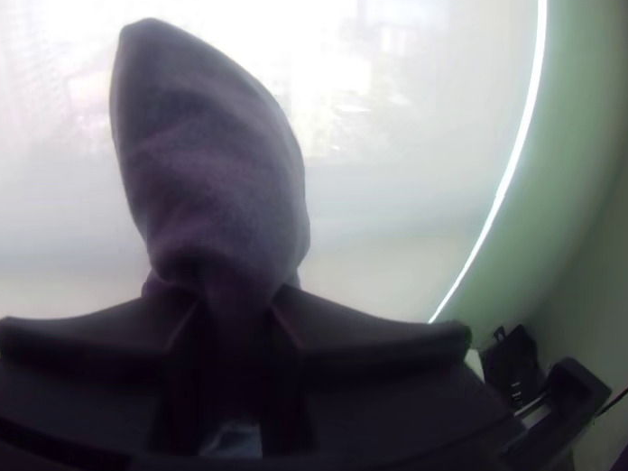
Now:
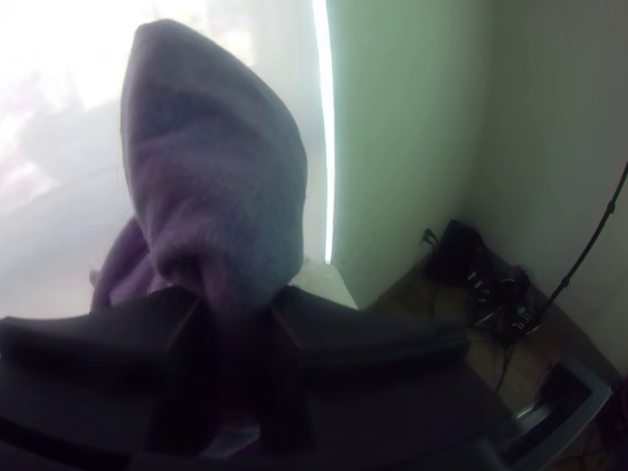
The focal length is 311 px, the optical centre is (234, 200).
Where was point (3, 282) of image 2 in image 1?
[120, 255]
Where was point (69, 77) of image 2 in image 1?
[319, 73]
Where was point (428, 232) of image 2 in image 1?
[500, 328]
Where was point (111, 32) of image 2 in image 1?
[378, 46]
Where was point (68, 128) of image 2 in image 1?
[292, 128]
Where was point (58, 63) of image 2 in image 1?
[313, 52]
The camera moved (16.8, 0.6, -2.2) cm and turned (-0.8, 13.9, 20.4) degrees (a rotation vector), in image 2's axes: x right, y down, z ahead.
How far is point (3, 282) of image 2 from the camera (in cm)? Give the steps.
In image 1: (120, 255)
Lens distortion: too large to triangulate
Depth by eye ≈ 40.7 cm
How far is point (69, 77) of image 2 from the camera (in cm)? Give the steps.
In image 1: (319, 73)
Lens distortion: too large to triangulate
Depth by eye ≈ 32.1 cm
